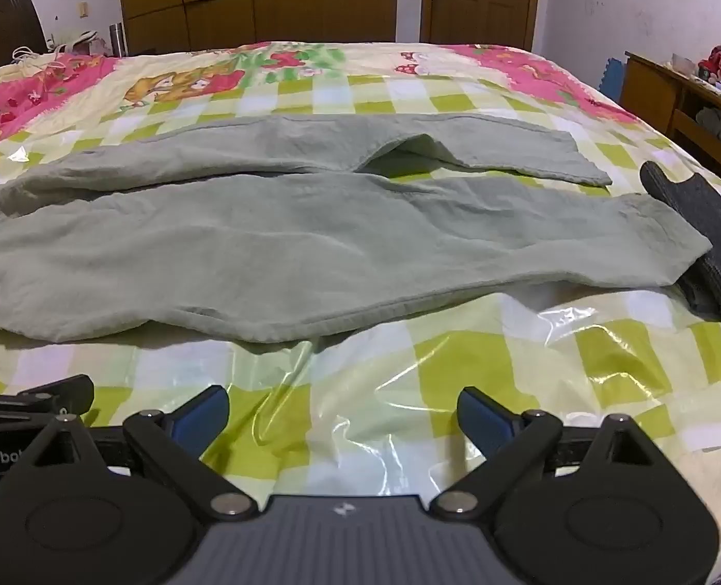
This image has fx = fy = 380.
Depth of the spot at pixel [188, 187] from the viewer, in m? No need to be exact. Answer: The depth is 0.31m.
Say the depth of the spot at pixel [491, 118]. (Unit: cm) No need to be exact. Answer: It's roughly 44cm from the lens.
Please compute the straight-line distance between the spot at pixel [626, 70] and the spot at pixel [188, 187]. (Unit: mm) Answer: approx 1701mm
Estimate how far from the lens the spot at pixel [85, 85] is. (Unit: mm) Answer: 783mm or so.
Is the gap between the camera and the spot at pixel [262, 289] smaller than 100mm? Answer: No.
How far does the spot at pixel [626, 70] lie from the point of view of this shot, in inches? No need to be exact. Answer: Looks like 43in.
